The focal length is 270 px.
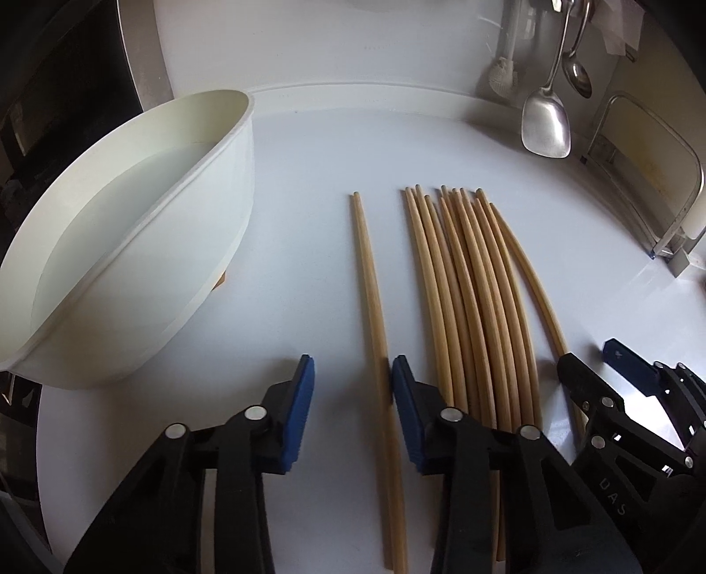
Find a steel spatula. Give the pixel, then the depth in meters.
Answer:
(545,123), 0.222 meters

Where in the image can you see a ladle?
(577, 75)

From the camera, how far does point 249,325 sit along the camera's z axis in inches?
5.51

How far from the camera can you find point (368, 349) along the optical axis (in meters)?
0.13

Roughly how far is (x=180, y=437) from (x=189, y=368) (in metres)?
0.07

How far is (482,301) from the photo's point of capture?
14.3cm

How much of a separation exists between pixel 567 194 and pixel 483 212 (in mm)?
162

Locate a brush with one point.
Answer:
(504, 75)

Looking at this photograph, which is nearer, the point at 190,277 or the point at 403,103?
the point at 190,277

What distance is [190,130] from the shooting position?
20.6 centimetres

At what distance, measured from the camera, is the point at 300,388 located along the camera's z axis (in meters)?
0.09

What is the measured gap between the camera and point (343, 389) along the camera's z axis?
123 mm

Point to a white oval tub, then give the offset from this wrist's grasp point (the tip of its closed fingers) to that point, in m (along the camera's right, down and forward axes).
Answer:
(132, 247), offset (-0.077, -0.051, -0.060)

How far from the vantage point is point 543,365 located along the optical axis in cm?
12.6

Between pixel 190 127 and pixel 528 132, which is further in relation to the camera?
pixel 528 132

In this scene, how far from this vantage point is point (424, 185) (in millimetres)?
210

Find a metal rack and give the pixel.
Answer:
(662,212)

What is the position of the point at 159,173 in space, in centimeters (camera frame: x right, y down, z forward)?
(-18.5, -11.6, 19.0)

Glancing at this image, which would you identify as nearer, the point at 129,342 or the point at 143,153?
the point at 129,342

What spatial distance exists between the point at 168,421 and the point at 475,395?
159 millimetres

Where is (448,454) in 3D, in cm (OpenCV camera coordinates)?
(2.7, 4.5, 6.4)

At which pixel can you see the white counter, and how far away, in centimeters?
(309, 153), 23.6 centimeters

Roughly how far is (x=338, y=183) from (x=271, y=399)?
6.98 inches
